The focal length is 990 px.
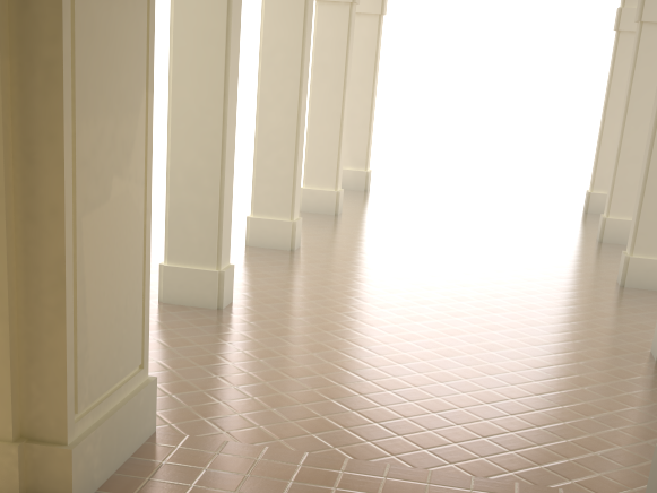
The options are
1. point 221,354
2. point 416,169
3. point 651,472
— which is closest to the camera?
point 651,472

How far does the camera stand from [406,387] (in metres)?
8.71

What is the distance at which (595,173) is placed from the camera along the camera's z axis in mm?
21247

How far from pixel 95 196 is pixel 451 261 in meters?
9.43

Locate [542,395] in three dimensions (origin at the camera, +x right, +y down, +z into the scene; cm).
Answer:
(191, 132, 879)

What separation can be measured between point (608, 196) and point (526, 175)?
10562 millimetres

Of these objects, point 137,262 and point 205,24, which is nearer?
point 137,262

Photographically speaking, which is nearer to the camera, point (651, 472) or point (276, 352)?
point (651, 472)

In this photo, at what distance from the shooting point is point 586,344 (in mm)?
10669

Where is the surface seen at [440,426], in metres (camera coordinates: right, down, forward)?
(0.89, 1.42, 7.77)

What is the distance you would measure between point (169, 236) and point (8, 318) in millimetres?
5380

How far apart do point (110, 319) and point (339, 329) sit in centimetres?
450

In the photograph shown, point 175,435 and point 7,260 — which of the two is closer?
point 7,260

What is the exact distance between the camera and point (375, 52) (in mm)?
21651

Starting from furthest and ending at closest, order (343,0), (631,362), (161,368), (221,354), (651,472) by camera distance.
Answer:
(343,0)
(631,362)
(221,354)
(161,368)
(651,472)

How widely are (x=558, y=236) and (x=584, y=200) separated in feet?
19.4

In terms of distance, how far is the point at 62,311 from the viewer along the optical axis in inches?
220

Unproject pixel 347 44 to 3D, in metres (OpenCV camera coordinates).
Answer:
(0.32, -3.40, 17.91)

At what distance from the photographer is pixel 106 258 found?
6127mm

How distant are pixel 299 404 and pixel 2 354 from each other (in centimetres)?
301

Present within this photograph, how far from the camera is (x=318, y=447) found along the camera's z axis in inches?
281

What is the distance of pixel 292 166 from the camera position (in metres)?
14.5

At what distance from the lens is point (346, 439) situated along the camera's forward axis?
289 inches
